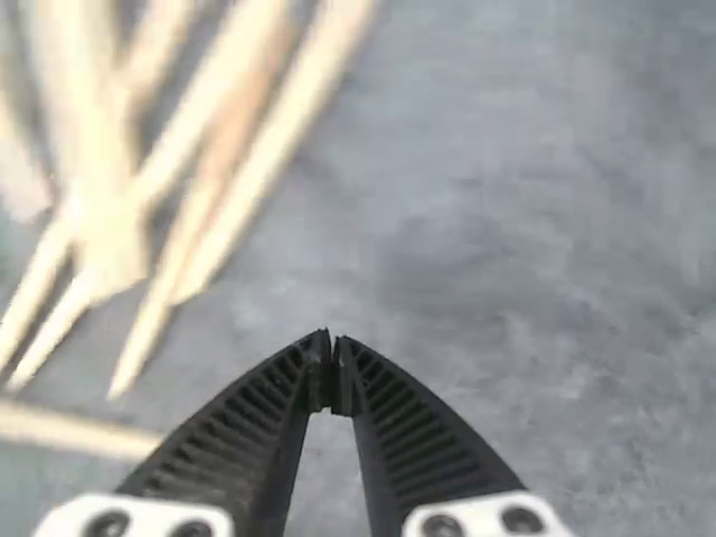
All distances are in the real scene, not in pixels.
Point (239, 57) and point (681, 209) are 4.7 inches apart.
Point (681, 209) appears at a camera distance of 5.4 inches.
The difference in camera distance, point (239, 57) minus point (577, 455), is -1.4 inches.
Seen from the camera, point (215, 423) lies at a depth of 3.7 inches.
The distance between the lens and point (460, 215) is 5.3 inches.
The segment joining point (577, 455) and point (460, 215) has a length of 3.2 inches.
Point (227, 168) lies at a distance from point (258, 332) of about 1.8 inches.
